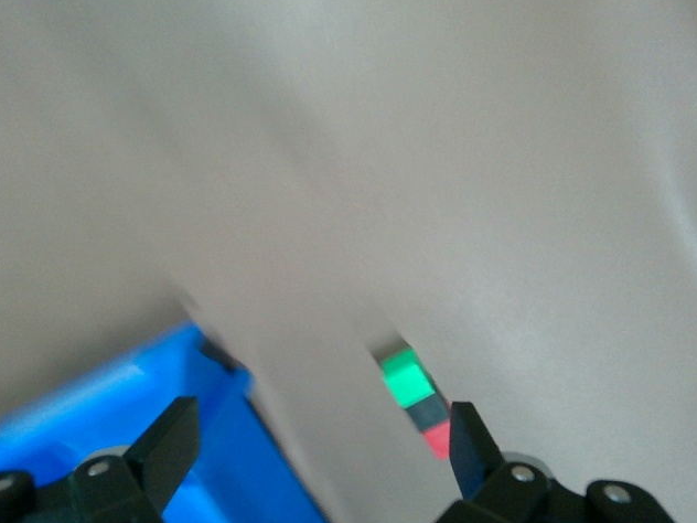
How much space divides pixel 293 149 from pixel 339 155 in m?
0.042

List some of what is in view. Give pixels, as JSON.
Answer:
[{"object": "green cube", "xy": [407, 379]}]

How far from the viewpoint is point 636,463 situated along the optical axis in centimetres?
42.3

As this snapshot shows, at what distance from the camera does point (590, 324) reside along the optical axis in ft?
1.314

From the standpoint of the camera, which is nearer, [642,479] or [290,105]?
[290,105]

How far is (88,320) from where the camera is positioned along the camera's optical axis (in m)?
0.440

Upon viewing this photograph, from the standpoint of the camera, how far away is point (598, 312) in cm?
39.8

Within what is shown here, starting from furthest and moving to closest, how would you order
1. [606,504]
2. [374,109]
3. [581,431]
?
[581,431] → [374,109] → [606,504]

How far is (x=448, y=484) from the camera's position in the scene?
0.448 m

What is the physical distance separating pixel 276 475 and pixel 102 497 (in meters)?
0.350

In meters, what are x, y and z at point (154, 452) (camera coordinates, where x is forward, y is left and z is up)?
(0.118, 0.054, -0.053)

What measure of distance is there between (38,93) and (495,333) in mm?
485

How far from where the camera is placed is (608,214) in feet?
1.245

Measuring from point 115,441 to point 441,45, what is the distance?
50.1 cm

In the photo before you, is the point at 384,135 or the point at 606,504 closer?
the point at 606,504

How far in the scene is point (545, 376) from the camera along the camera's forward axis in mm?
413

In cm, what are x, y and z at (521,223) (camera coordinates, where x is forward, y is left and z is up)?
(39.1, -15.9, 3.5)

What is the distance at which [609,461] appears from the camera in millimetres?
424
